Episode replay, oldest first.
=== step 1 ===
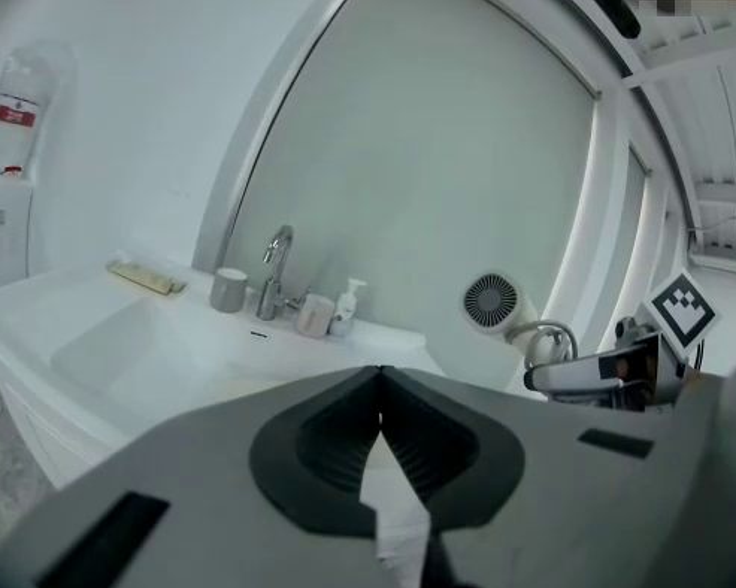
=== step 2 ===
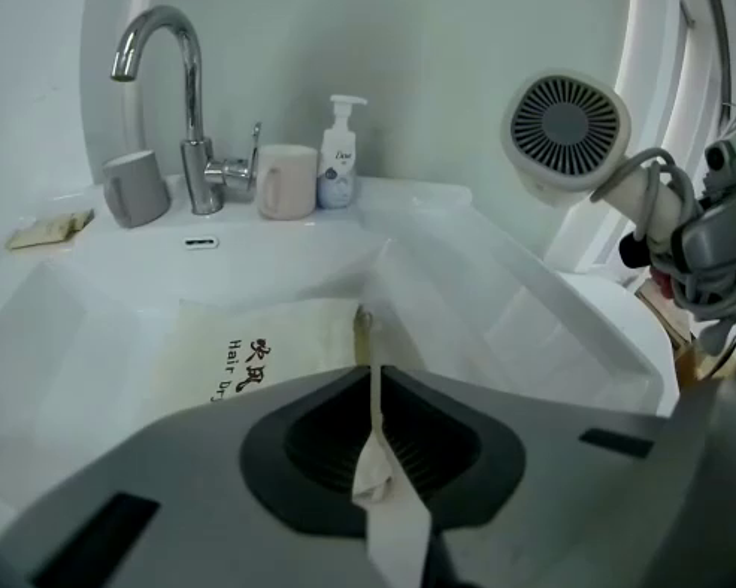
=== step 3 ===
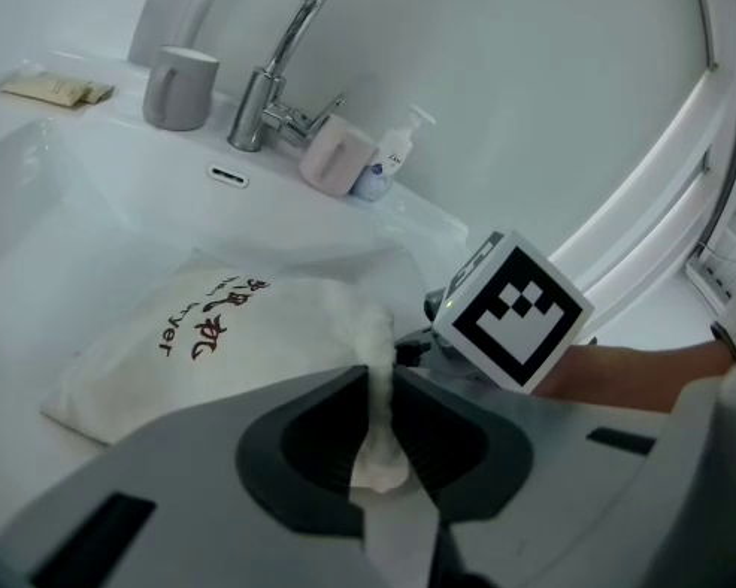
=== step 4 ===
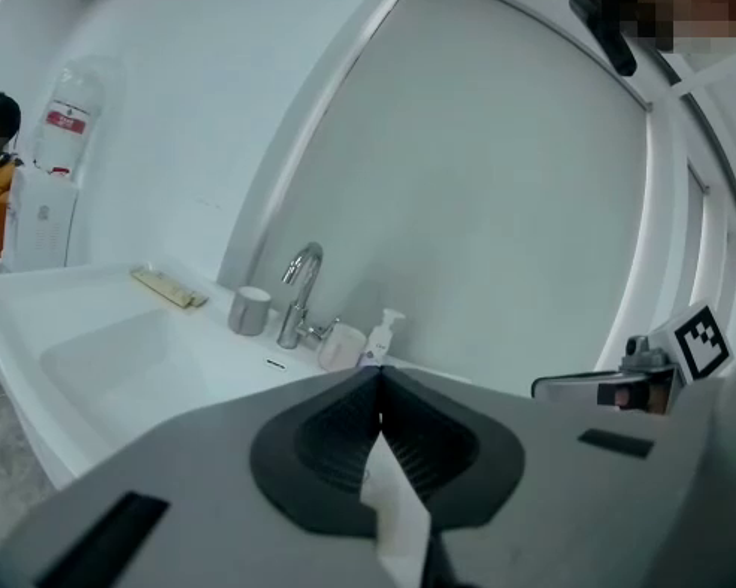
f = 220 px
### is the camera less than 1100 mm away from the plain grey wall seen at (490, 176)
yep

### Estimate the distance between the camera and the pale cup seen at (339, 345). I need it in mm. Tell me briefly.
Approximately 478 mm.

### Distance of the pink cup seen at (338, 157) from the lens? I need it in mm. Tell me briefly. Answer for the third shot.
Roughly 251 mm.

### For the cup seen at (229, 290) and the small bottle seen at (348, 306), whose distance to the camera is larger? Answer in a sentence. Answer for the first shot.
The small bottle is more distant.

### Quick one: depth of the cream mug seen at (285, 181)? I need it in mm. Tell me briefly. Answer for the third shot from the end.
Close to 253 mm.

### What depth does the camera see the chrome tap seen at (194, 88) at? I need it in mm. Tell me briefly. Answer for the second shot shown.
Somewhere near 163 mm.

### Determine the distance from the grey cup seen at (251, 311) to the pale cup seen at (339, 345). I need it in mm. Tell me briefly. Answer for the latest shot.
Best guess: 205 mm.

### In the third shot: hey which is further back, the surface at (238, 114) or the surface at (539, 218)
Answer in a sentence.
The surface at (539, 218) is further.

